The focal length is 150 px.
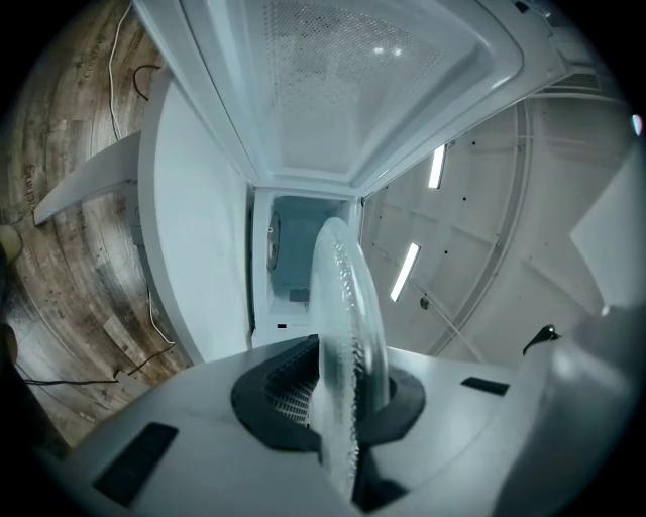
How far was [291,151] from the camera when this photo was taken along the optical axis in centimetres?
17.7

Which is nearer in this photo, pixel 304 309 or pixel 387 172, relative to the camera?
pixel 387 172

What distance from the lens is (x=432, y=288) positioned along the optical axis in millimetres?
2606

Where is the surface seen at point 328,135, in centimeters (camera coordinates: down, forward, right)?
(-14.0, 14.5, 0.4)

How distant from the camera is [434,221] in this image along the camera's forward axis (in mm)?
2648

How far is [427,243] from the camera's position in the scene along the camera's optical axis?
282.4 centimetres

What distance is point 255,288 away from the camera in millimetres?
310

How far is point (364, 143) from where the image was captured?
15.2 centimetres

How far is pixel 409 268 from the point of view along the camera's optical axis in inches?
98.09

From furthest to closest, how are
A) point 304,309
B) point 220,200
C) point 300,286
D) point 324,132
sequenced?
point 300,286, point 304,309, point 220,200, point 324,132

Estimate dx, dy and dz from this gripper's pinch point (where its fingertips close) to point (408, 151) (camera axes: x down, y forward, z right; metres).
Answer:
(-0.174, 0.028, 0.086)

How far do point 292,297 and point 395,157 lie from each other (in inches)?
16.37

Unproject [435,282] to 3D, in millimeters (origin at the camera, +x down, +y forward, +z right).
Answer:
(450, 2563, 2155)

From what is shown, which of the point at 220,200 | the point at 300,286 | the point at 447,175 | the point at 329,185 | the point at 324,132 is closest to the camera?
the point at 324,132

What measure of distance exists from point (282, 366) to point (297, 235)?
51.1 cm

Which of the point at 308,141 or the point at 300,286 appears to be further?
the point at 300,286

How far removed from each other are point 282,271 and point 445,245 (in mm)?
3067

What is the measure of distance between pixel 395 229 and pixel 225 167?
4227 millimetres

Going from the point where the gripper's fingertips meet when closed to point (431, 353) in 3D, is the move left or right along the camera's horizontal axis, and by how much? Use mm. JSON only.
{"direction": "right", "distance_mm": 1919}

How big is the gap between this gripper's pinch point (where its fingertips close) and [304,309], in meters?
0.286

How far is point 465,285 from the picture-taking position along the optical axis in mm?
1937

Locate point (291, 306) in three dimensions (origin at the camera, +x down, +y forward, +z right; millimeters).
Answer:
(124, 383, -87)

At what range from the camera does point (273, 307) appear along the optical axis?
365mm

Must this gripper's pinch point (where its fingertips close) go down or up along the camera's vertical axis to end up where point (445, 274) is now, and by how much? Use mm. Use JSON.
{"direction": "down", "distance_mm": 223}

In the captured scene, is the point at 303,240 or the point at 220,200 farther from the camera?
the point at 303,240

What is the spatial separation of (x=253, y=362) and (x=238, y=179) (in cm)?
28.1

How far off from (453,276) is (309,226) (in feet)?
9.403
